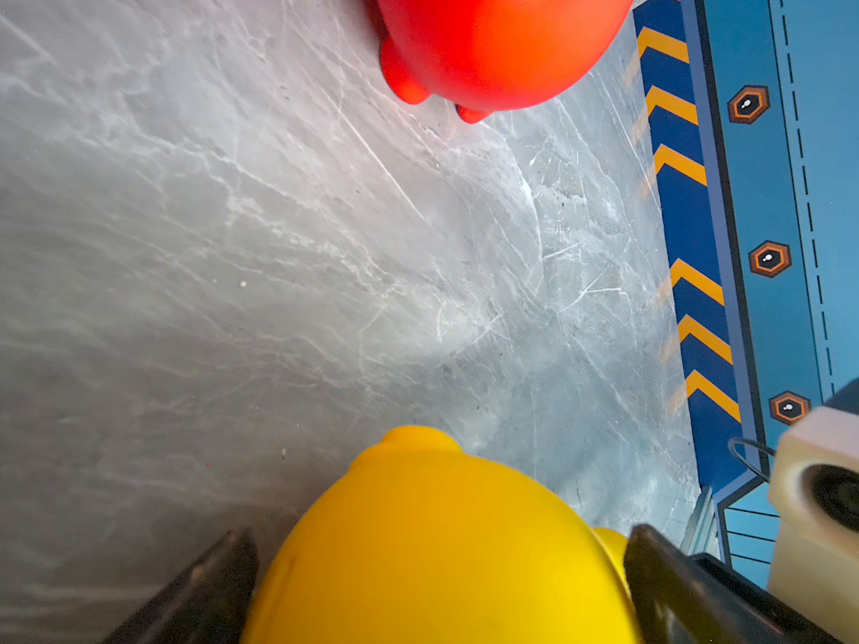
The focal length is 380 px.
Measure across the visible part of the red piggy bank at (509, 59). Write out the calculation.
Real size ≈ 9.3 cm
Endpoints: (380, 59), (598, 59)
Size in the image = 598 − 380 = 218 px
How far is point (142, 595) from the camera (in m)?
0.10
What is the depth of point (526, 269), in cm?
25.0
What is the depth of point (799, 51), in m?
0.48
